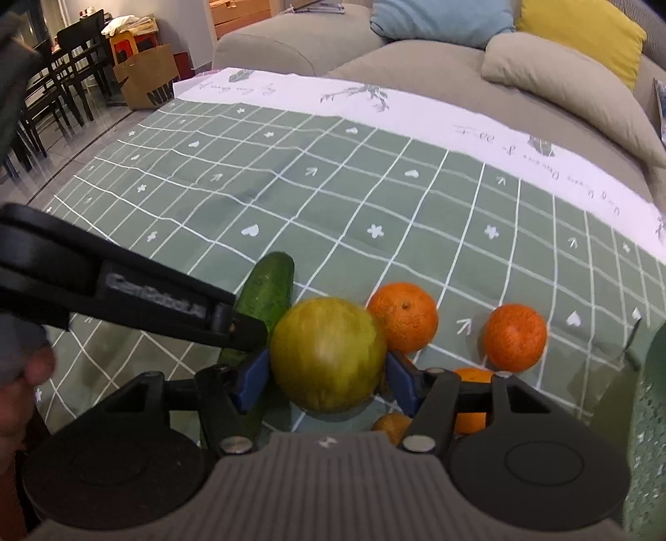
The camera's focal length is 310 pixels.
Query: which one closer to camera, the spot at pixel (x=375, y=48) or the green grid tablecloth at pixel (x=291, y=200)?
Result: The green grid tablecloth at pixel (x=291, y=200)
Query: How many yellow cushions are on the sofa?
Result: There is one yellow cushion on the sofa.
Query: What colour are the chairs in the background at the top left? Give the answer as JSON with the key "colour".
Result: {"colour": "black"}
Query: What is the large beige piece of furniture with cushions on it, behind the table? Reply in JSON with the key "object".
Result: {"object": "sofa"}
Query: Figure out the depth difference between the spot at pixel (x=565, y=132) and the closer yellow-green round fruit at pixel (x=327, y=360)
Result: 240 mm
